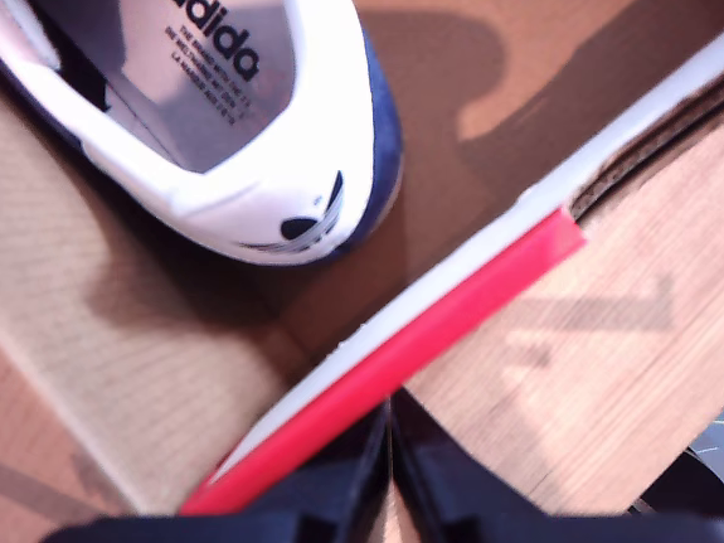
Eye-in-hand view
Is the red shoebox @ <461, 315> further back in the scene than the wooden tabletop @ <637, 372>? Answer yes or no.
no
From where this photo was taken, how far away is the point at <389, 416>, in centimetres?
I'd estimate 11.4 centimetres.
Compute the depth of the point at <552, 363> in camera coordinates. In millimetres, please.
The camera is 201 millimetres from the point at <552, 363>.
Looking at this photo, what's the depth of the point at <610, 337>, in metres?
Looks like 0.198 metres.
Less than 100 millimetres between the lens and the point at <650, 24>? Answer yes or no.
no
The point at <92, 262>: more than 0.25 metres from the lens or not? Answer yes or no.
no
